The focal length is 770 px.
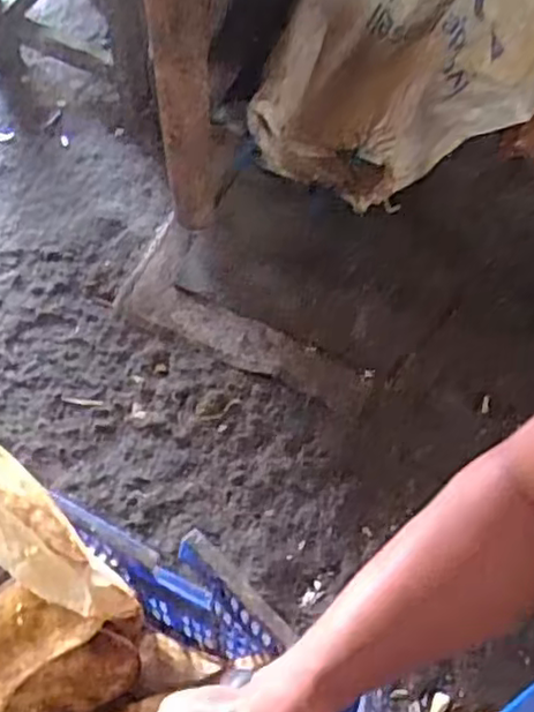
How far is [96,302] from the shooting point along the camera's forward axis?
59.33 inches

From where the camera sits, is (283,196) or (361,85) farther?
(283,196)

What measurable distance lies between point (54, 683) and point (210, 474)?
0.691 m

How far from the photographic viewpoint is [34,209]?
162.3 cm

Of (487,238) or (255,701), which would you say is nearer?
(255,701)

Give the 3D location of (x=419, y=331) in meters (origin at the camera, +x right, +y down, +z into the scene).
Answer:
(0.280, -0.037, 1.462)

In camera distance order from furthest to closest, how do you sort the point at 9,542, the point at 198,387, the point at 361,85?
the point at 198,387 > the point at 361,85 > the point at 9,542

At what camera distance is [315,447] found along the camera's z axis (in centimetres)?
133.1

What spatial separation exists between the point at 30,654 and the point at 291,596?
0.671 meters

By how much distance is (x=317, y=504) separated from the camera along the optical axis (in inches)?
50.27

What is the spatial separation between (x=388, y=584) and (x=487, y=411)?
3.039 ft

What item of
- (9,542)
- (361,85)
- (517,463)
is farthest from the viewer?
(361,85)

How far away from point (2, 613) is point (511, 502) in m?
0.415

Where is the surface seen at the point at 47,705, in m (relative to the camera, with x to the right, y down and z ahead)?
(-0.194, 0.310, 0.639)

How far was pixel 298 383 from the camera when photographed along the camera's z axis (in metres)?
1.388

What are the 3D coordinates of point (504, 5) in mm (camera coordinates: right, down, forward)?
(385, -561, 1368)

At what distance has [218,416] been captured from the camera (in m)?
1.363

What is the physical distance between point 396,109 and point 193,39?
0.331 m

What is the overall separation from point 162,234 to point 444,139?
1.813 feet

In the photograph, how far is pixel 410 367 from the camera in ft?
4.733

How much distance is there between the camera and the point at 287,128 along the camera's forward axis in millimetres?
1308

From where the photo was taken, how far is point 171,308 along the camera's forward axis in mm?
1481
